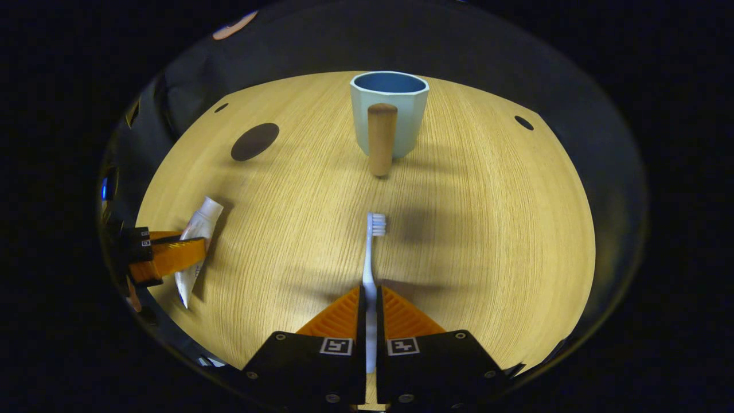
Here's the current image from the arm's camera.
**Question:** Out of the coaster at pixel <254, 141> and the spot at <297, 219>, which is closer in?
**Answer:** spot at <297, 219>

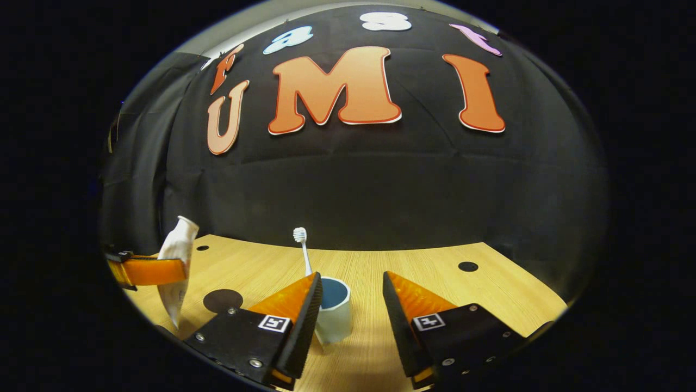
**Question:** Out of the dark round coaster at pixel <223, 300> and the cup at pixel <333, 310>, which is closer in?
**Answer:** cup

